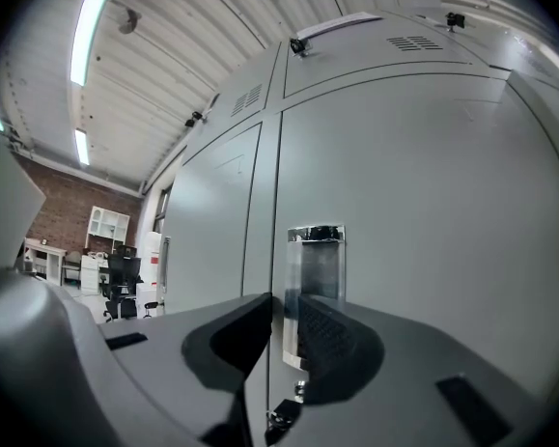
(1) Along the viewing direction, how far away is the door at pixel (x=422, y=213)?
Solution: That's 0.06 m.
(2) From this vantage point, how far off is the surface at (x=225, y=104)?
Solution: Around 0.27 m.
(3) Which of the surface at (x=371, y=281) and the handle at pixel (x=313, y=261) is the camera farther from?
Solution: Probably the handle at pixel (x=313, y=261).
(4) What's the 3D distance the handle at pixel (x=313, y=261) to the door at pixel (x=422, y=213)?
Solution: ~0.08 m
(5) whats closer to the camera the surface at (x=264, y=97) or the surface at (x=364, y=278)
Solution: The surface at (x=364, y=278), by the look of it.
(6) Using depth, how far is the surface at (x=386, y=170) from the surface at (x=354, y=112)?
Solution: Roughly 0.06 m.
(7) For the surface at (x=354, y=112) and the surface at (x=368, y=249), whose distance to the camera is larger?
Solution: The more distant is the surface at (x=354, y=112).
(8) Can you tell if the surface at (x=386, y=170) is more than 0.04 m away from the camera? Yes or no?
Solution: Yes
